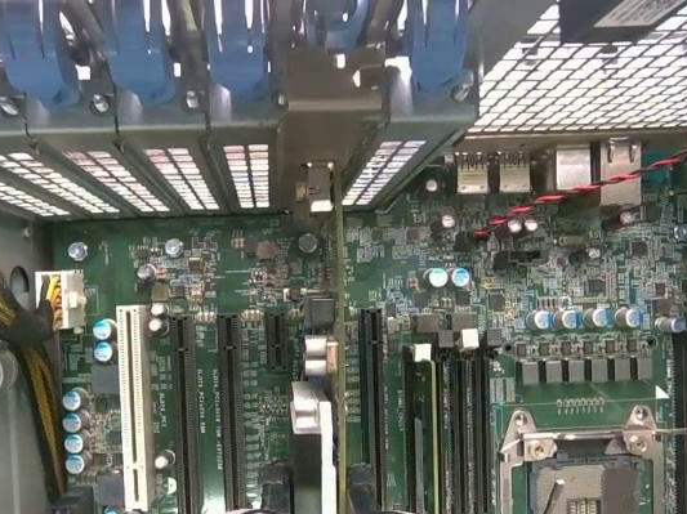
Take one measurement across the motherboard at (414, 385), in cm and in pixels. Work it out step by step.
Real span ≈ 27.7 cm
Edges: (63, 385), (683, 385)
Span in the image = 683 - 63 = 620 px
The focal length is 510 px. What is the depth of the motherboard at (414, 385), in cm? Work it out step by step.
Distance = focal length * real span / span in the image = 510 * 27.7 / 620 = 22.8 cm
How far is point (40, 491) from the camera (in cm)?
21.1
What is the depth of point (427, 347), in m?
0.205
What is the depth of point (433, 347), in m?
0.210
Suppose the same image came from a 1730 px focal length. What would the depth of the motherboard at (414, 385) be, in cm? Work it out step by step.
Distance = focal length * real span / span in the image = 1730 * 27.7 / 620 = 77.3 cm
